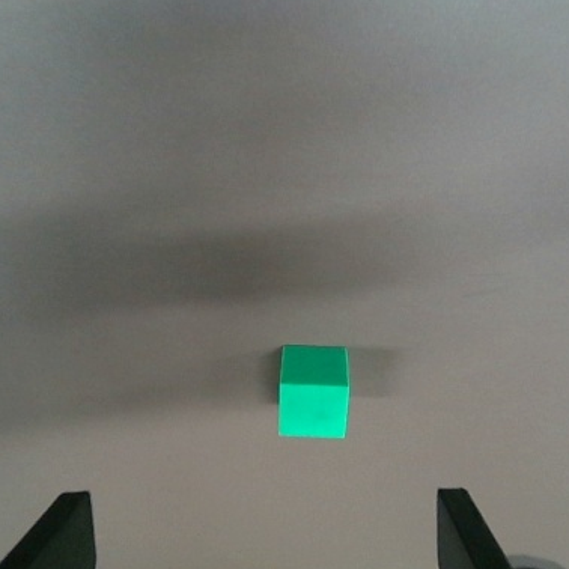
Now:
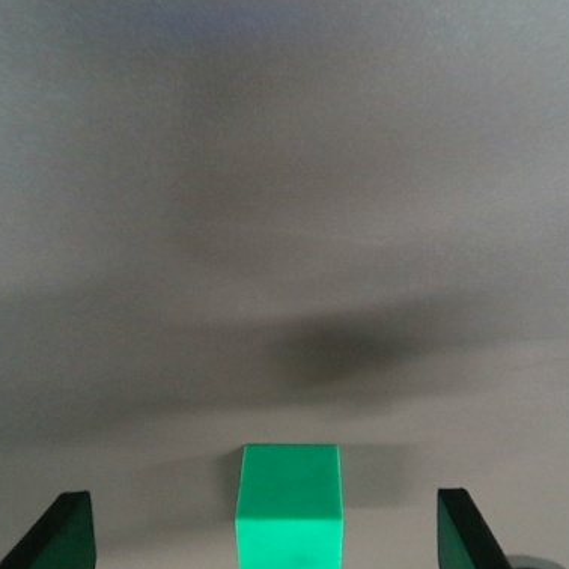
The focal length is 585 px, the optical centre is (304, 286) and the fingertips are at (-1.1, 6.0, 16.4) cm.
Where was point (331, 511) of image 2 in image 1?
[341, 381]
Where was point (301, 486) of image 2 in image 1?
[321, 368]
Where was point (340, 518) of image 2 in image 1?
[347, 386]
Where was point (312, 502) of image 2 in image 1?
[328, 376]
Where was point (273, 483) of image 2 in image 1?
[302, 366]
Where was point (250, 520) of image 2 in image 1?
[288, 384]
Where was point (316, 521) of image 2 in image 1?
[331, 387]
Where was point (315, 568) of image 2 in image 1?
[329, 422]
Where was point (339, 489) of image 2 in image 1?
[347, 370]
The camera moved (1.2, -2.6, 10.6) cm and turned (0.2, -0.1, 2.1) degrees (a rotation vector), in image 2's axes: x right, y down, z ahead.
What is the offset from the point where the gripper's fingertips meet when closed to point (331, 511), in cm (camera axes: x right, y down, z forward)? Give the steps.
In image 1: (341, 381)
Lens distortion: small
With the camera's turn undone = (341, 381) rotated by (-0.2, 0.1, -2.1) degrees = (346, 382)
Parallax in y = 382 − 511 = -129 px
Pixels from centre = 382 − 286 = 96 px
Depth = (focal length × move down − pixels from centre × move ahead) ÷ parallax = (585 × (-2.6) − 96 × 10.6) ÷ (-129) = (-1521 − 1017.6) ÷ (-129) = -2538.6 ÷ (-129) = 19.7 cm
Right of the camera = (x − centre x) × depth ÷ focal length = (331 − 304) × 19.7 ÷ 585 = 0.9 cm
Down from the camera = (y − centre y) × depth ÷ focal length = (511 − 286) × 19.7 ÷ 585 = 7.6 cm
From the fingertips = (right, down, depth) − fingertips = (0.9, 7.6, 19.7) − (-1.1, 6.0, 16.4) = (2.0, 1.6, 3.3) cm
Between the fingers? no
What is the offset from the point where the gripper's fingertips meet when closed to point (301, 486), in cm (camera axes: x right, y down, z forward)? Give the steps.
In image 1: (321, 368)
Lens distortion: small
With the camera's turn undone = (321, 368) rotated by (-0.2, 0.1, -2.1) degrees = (325, 369)
Parallax in y = 369 − 486 = -117 px
Pixels from centre = 369 − 286 = 83 px
Depth = (focal length × move down − pixels from centre × move ahead) ÷ parallax = (585 × (-2.6) − 83 × 10.6) ÷ (-117) = (-1521 − 879.8) ÷ (-117) = -2400.8 ÷ (-117) = 20.5 cm
Right of the camera = (x − centre x) × depth ÷ focal length = (301 − 304) × 20.5 ÷ 585 = -0.1 cm
Down from the camera = (y − centre y) × depth ÷ focal length = (486 − 286) × 20.5 ÷ 585 = 7.0 cm
From the fingertips = (right, down, depth) − fingertips = (-0.1, 7.0, 20.5) − (-1.1, 6.0, 16.4) = (1.0, 1.0, 4.1) cm
Between the fingers? no
